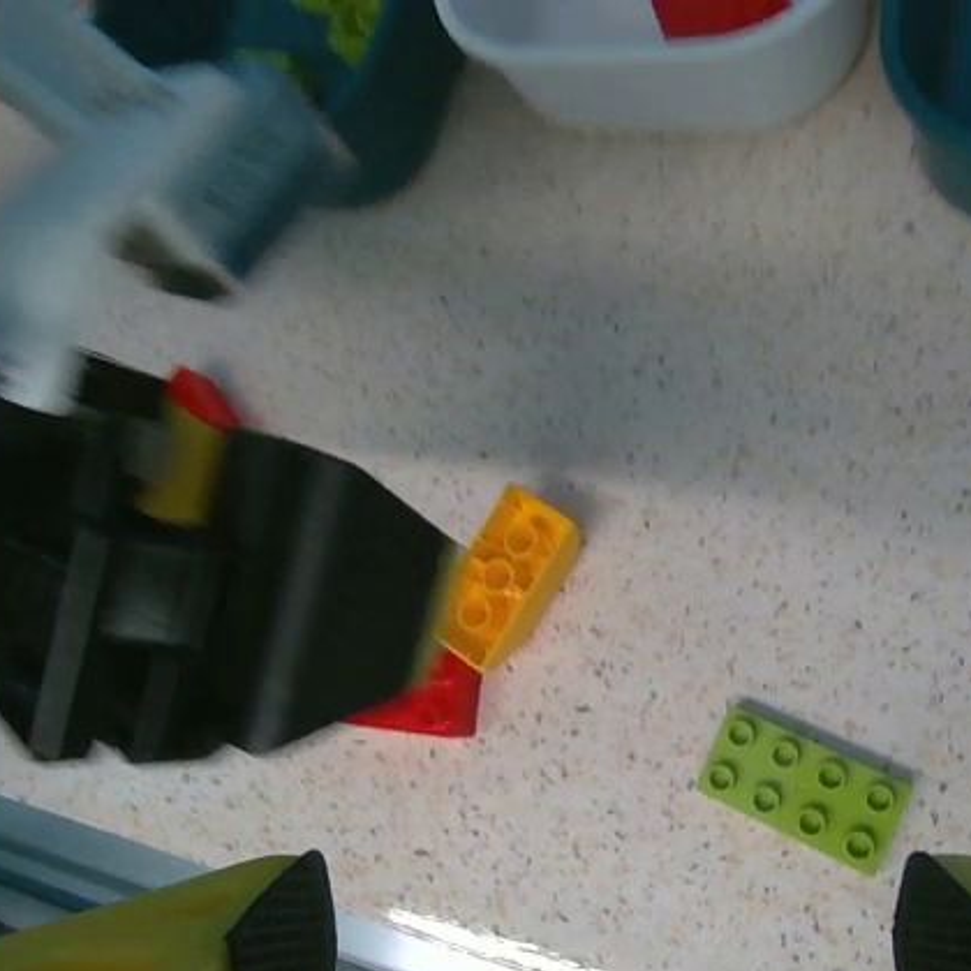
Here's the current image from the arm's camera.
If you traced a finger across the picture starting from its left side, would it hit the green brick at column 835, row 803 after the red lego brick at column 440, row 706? Yes
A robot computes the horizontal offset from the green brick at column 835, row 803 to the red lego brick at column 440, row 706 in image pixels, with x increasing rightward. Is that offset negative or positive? Negative
